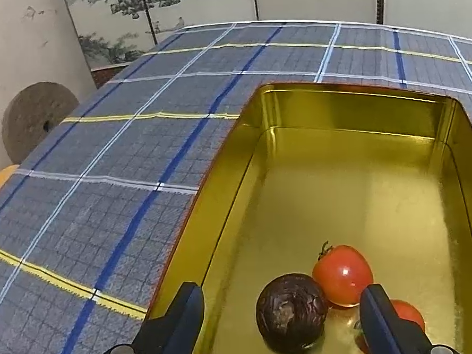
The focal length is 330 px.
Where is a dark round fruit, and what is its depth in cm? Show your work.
Position in the image: (292, 308)
Opposite edges: (267, 284), (316, 342)
Size in pixels = √((316 - 267)² + (342 - 284)²) = 76 px
Actual size ≈ 3.9 cm
Depth = focal length · actual size / size in pixels = 330 · 3.9 / 76 = 16.9 cm
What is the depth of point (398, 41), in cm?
46.2
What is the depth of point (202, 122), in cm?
33.2
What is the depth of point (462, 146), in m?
0.234
